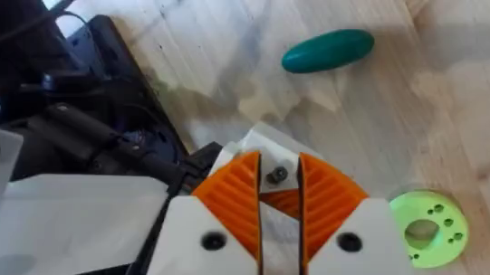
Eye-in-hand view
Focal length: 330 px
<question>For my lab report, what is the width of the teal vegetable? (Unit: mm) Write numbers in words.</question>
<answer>Thirty-three millimetres.</answer>
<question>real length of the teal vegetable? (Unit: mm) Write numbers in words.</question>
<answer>Eighty-nine millimetres.</answer>
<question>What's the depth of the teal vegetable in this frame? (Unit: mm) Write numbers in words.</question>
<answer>Three hundred seven millimetres.</answer>
